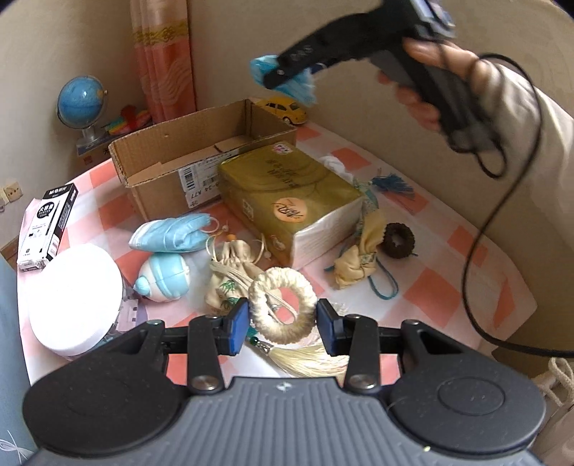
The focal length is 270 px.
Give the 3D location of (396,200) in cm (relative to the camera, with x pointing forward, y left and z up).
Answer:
(34.4, -15.6, 5.7)

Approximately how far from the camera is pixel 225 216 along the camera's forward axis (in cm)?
30.9

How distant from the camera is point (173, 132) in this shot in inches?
13.76

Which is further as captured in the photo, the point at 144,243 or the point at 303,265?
the point at 303,265

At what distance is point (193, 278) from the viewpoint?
254 mm

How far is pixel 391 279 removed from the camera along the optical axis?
0.857 feet

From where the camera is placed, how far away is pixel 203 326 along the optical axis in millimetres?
92

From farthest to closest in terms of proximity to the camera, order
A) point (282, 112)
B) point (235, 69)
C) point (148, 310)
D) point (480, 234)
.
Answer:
point (235, 69) > point (282, 112) > point (480, 234) > point (148, 310)

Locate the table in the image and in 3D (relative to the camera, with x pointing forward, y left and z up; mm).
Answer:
(436,295), at (248, -163, -58)

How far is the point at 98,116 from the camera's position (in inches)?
30.74

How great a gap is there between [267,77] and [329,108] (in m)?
0.292

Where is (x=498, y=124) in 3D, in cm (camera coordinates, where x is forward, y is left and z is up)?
(14.3, -16.7, 9.1)

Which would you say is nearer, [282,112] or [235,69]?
[282,112]

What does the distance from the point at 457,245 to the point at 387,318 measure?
0.158 meters

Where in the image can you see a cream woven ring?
(283, 305)

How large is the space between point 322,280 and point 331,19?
1.385 ft

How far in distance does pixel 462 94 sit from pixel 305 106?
39.2 centimetres

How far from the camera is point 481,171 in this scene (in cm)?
29.1

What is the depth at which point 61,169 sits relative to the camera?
2.870ft
